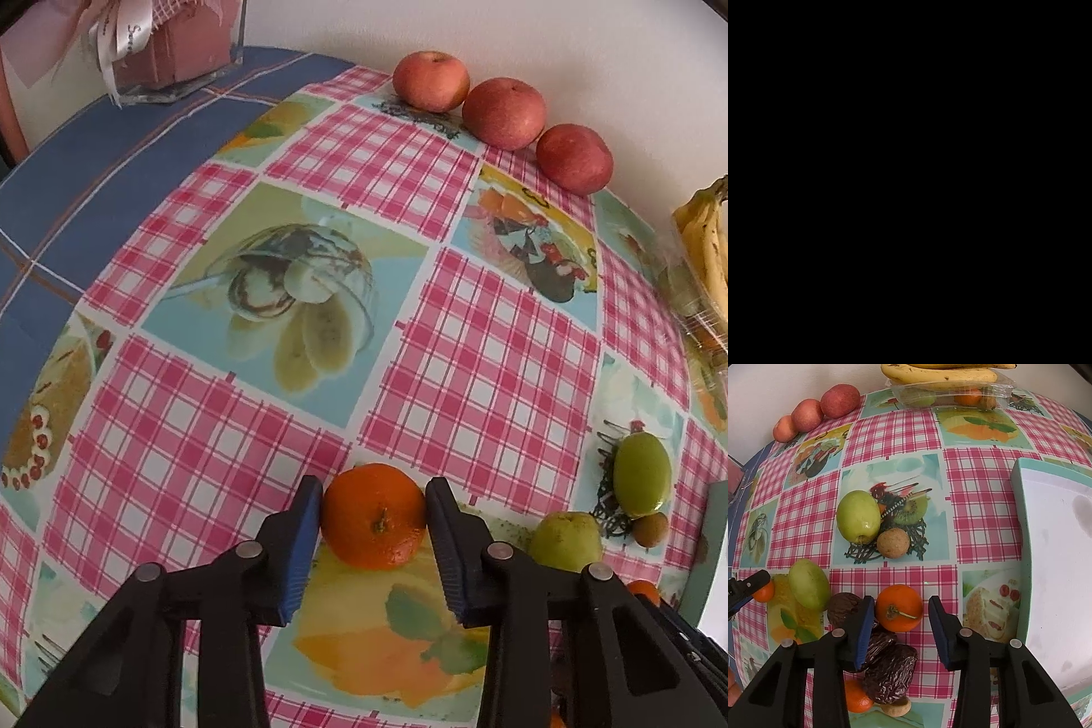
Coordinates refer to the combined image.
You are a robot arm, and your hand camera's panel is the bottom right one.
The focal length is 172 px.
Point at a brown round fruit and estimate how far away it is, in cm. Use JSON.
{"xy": [893, 542], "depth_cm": 13.0}
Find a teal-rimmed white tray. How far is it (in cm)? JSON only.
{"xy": [1020, 504], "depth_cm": 11.2}
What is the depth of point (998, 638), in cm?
11.5
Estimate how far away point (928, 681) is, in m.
0.120
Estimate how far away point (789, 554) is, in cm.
18.7
